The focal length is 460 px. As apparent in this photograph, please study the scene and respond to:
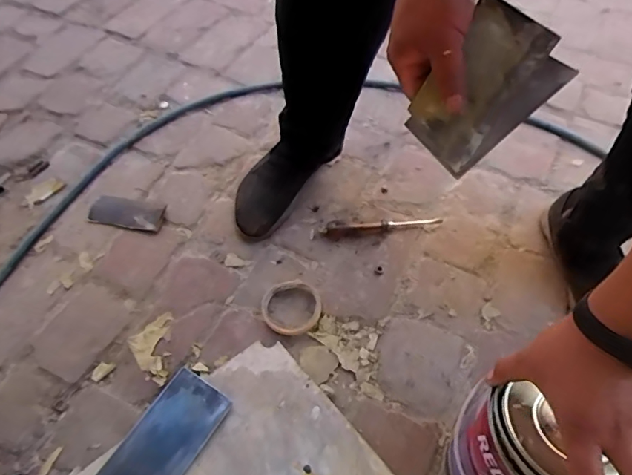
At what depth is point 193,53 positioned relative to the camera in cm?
106.2

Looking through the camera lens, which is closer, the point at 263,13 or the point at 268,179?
the point at 268,179

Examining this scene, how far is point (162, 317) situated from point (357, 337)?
29.7cm

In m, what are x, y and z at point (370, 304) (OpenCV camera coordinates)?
(0.084, 0.103, 0.710)

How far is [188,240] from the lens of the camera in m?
0.79

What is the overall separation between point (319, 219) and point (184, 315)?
0.900 ft

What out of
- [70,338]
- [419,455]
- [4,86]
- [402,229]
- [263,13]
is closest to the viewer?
[419,455]

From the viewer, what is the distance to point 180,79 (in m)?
1.01

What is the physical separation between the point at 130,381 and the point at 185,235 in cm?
25.1

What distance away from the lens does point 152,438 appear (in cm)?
57.4

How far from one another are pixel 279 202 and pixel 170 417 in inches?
14.26

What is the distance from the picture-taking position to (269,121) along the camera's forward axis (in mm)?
925

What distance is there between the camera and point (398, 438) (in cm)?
59.9

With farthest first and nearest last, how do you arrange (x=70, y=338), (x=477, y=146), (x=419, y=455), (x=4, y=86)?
(x=4, y=86) → (x=70, y=338) → (x=419, y=455) → (x=477, y=146)

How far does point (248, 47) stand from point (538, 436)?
0.97 meters

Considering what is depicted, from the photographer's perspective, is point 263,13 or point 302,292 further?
point 263,13

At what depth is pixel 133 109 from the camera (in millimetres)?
965

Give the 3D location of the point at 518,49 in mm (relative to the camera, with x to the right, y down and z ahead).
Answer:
(173, -160, 393)

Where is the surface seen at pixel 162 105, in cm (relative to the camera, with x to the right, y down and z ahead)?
(-32.5, -28.1, 97.7)

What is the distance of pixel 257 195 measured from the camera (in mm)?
770

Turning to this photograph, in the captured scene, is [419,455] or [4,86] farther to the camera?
[4,86]

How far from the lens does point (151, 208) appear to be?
31.95 inches

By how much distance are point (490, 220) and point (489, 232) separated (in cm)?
2.7
